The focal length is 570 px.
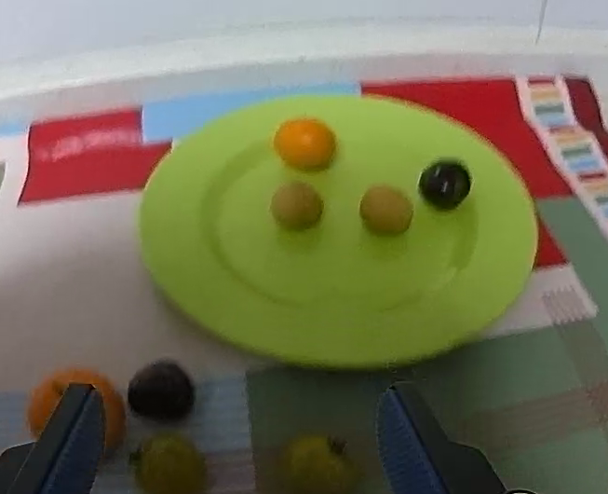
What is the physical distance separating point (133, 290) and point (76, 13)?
205mm

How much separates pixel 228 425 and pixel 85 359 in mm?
79

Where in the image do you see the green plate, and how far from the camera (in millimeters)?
(476, 269), 283 millimeters

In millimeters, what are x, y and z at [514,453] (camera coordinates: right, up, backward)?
(92, -88, -224)

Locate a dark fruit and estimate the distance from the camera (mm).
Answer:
[161,391], 224 mm

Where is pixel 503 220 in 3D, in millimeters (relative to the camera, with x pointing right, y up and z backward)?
(111, 14, -305)

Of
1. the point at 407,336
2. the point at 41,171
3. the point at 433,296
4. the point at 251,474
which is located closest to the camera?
the point at 251,474

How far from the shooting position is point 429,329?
0.254 meters

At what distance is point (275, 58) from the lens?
387 mm

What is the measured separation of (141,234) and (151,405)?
0.102m

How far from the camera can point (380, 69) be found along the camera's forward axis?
1.320 ft

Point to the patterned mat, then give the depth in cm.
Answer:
(587, 400), 24.2 cm

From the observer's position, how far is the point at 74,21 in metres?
0.354

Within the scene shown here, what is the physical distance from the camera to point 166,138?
0.378 m

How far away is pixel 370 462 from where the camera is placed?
0.224m

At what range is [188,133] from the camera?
381 millimetres

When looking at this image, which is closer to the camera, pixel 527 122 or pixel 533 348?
pixel 533 348

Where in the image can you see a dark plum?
(445, 184)

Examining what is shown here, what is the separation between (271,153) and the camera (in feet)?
1.186

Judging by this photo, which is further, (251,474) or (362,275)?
(362,275)

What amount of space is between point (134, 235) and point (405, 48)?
0.235 m
